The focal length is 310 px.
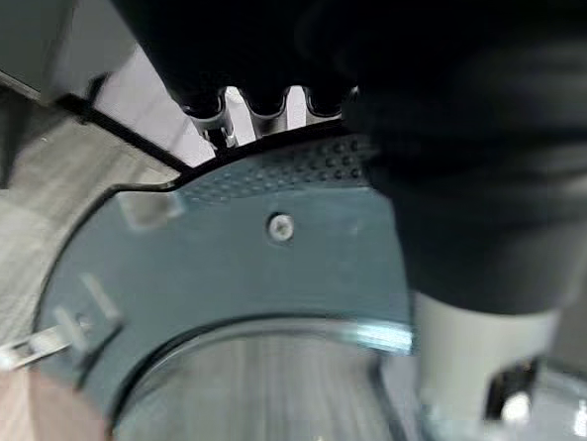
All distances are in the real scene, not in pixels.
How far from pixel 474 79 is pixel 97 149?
38.55 inches

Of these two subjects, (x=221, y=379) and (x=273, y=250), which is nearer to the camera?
(x=273, y=250)

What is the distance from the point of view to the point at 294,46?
6.6cm

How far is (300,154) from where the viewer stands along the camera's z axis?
8.9cm

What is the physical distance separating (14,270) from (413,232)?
75.1cm

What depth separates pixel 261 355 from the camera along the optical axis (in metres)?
0.14

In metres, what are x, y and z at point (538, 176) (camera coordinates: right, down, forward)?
(0.038, -0.007, 0.048)

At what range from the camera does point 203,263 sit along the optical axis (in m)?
0.14

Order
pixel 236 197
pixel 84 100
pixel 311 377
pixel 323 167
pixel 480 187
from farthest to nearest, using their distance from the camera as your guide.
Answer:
pixel 84 100
pixel 311 377
pixel 236 197
pixel 323 167
pixel 480 187

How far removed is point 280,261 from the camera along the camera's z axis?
10.9 centimetres

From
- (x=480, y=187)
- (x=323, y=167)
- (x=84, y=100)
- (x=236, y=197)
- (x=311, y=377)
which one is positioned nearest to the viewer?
(x=480, y=187)

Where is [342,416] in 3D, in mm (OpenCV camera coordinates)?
(21, 83, 128)

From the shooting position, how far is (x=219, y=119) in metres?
0.14

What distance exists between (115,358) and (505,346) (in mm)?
201

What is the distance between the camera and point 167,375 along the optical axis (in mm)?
164

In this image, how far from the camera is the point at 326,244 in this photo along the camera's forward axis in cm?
9.8

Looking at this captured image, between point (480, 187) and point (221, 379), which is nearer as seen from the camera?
point (480, 187)

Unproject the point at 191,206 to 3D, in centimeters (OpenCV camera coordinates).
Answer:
(-4.2, -0.6, 12.7)

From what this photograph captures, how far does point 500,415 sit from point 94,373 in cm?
27.1

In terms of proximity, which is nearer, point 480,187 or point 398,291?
point 480,187

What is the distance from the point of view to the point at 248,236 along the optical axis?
0.11 meters

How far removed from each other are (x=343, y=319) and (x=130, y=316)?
129mm

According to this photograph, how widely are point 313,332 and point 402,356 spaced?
36 millimetres
